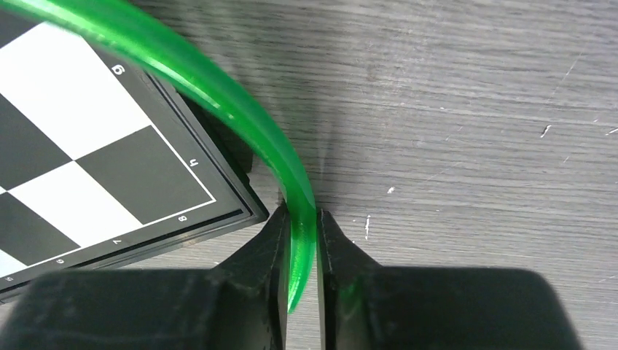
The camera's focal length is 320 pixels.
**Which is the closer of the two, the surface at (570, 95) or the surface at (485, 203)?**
the surface at (570, 95)

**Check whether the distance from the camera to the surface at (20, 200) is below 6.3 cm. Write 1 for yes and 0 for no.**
0

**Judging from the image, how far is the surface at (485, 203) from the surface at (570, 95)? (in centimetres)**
around 5.4 cm

